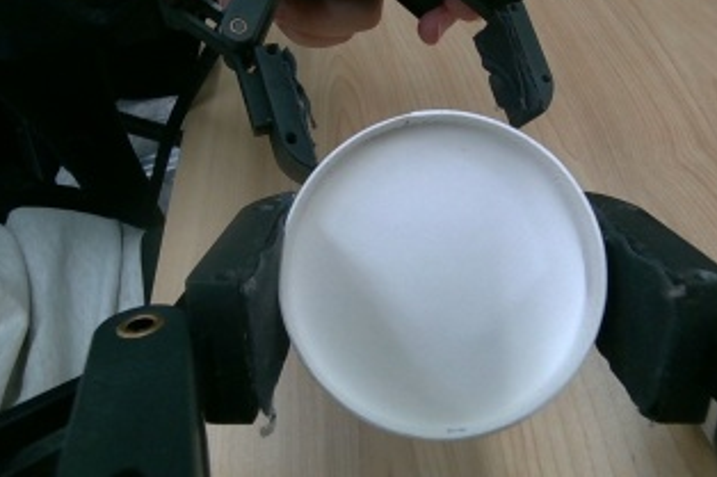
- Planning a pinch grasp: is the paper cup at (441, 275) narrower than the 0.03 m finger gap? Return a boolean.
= False
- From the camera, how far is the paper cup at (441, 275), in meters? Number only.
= 0.080
